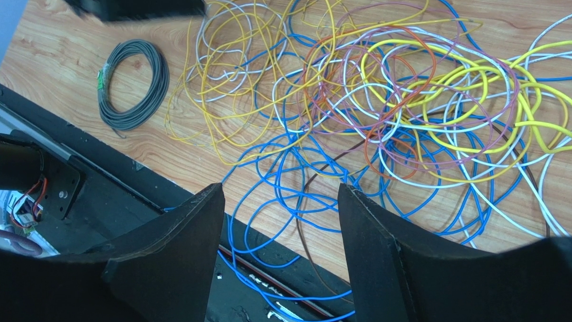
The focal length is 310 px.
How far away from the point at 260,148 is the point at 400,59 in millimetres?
154

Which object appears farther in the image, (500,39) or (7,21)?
(7,21)

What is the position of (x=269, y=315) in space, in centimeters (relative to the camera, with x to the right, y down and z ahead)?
(-1.5, 14.2, 28.2)

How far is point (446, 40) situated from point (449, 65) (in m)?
0.031

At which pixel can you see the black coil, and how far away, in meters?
(132, 84), 0.404 meters

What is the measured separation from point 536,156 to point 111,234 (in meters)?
0.435

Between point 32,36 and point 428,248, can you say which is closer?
point 428,248

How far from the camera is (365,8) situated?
0.972 ft

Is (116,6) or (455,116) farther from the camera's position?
(455,116)

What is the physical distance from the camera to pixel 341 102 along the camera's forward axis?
0.270 metres

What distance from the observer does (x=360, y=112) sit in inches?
10.95

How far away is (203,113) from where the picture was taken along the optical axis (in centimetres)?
35.1

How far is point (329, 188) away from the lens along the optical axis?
0.282 meters

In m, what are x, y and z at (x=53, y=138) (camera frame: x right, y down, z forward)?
(-0.373, -0.036, 0.478)

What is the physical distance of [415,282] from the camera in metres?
0.062

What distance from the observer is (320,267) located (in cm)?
27.6

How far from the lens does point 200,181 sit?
1.108ft

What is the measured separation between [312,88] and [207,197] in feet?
0.691
